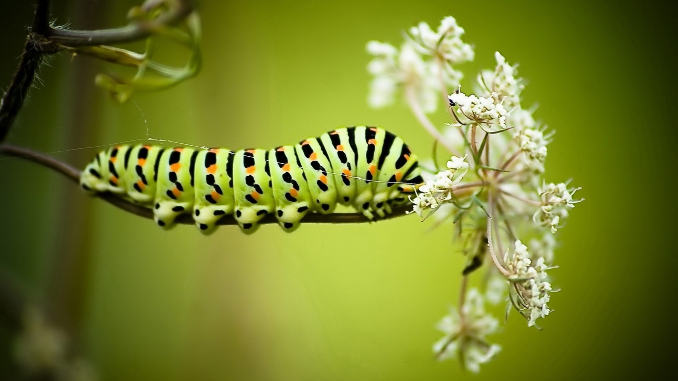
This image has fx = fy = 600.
- Grasp planning: width of the caterpillar body segment at (261, 178)?
- The breadth of the caterpillar body segment at (261, 178) is about 0.9 centimetres.
- Length of the caterpillar body segment at (261, 178) (longest side)?
- The estimate for the length of the caterpillar body segment at (261, 178) is 4.0 centimetres.
